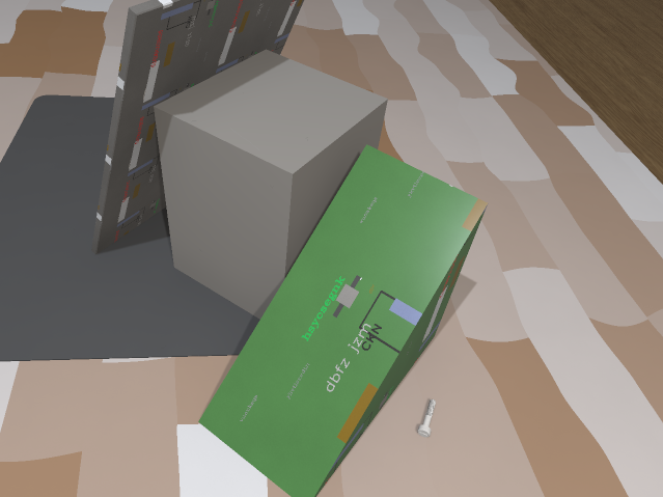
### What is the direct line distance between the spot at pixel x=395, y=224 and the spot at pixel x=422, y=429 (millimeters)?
122mm

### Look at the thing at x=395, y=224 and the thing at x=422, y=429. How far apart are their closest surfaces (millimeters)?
21mm

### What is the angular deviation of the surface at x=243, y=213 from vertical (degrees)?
0°

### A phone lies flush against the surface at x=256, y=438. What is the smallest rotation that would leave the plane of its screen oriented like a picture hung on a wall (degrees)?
51°

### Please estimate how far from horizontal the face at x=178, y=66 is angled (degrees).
68°

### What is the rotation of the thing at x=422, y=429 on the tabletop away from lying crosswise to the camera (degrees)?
69°

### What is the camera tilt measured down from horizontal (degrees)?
44°

